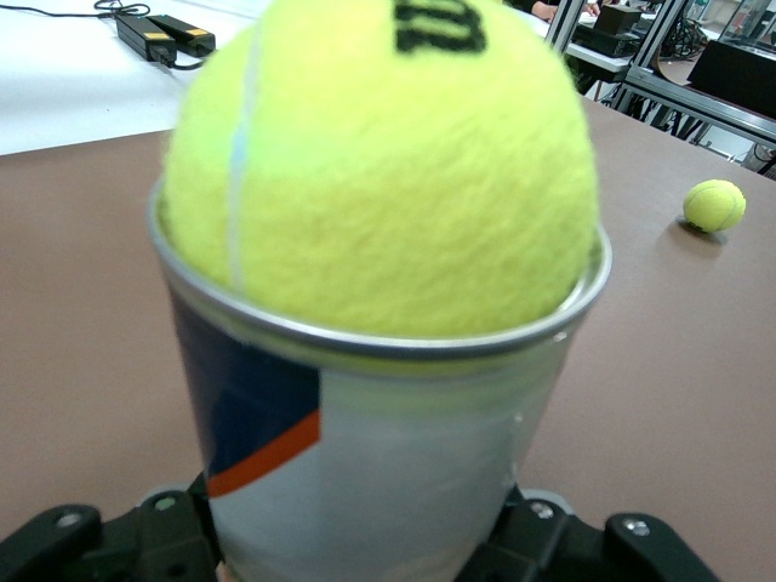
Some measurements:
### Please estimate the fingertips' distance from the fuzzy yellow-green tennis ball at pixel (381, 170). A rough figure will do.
~129 mm

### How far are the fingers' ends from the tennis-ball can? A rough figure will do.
~95 mm

